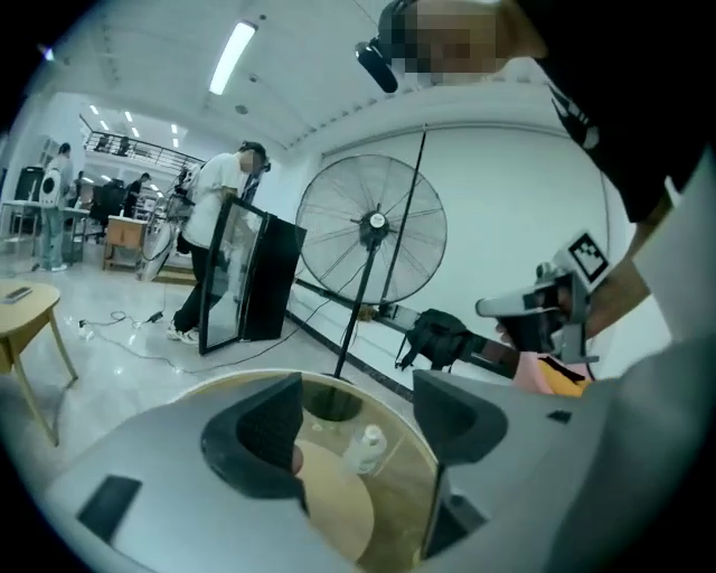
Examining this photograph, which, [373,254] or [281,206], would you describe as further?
[281,206]

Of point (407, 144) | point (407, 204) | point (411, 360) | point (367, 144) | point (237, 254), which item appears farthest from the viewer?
point (367, 144)

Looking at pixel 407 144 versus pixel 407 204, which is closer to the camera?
pixel 407 204

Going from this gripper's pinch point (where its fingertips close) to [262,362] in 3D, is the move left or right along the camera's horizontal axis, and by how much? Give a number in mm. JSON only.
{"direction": "left", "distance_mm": 722}

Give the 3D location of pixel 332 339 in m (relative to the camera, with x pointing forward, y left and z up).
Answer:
(1.707, 0.264, -0.552)

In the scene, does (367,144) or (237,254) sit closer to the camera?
(237,254)

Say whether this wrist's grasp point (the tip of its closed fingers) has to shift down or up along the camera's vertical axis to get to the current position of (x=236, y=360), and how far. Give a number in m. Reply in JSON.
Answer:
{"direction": "down", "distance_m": 0.473}

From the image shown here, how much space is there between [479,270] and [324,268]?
118.8 cm

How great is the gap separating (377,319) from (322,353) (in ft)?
2.078

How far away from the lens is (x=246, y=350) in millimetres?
1154

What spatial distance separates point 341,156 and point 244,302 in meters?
2.634

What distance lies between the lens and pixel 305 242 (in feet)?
2.605

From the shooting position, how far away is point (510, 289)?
1.021 metres

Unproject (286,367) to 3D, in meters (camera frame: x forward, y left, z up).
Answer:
(1.146, 0.535, -0.608)

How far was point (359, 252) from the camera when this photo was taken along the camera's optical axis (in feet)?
2.775

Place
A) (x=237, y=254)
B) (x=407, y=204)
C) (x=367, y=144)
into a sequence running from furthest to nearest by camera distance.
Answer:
(x=367, y=144)
(x=237, y=254)
(x=407, y=204)

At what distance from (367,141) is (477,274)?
7.694ft

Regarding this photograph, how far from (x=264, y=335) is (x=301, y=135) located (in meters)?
3.564

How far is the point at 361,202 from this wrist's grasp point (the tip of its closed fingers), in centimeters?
88.0

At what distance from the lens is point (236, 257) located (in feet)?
3.353

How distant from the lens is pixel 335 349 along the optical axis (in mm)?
1660

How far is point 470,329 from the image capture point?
118.1 centimetres

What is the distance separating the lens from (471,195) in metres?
1.220

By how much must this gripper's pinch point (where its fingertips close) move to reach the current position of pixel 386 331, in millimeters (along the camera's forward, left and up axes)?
(1261, -228, -322)

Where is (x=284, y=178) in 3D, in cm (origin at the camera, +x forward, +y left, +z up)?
(305.8, 155.4, 229.7)

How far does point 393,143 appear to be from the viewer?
1.761m

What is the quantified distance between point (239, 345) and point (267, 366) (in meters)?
0.347
